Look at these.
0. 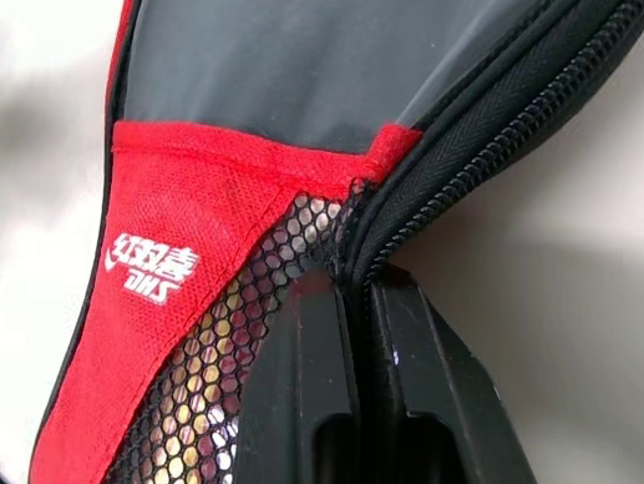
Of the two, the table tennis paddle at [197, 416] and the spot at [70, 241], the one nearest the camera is the table tennis paddle at [197, 416].
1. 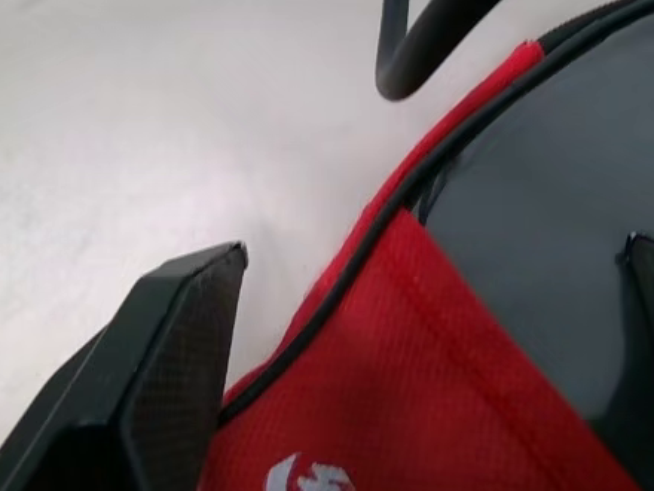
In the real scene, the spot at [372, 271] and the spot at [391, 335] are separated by 0.4 inches, point to point.
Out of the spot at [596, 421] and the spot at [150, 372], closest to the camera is the spot at [150, 372].
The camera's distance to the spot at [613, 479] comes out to 3.2 inches.
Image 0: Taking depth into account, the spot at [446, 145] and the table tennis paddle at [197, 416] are 2.9 inches apart.
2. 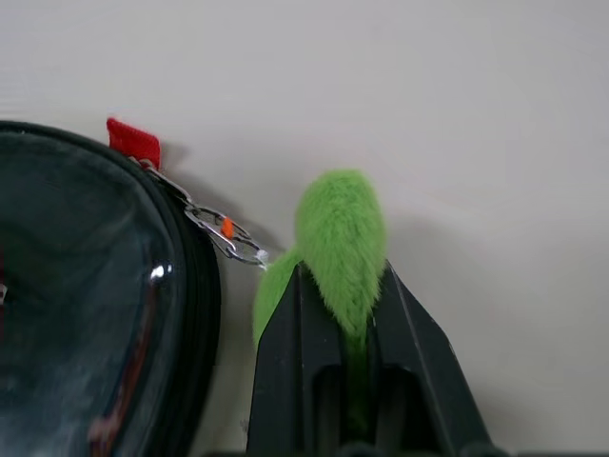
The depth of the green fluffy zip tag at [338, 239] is 2.8 inches.
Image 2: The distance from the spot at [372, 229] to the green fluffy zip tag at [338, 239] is 0.3 inches.
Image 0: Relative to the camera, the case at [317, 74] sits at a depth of 4.7 inches.
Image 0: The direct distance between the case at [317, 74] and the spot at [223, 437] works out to 3.4 inches.
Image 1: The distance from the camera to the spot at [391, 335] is 3.7 inches.
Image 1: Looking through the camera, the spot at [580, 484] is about 3.2 inches away.
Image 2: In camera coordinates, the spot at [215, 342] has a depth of 4.8 inches.
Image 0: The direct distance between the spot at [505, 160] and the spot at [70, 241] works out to 8.1 inches.
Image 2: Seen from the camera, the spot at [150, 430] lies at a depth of 3.7 inches.
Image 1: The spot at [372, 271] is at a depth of 3.9 inches.
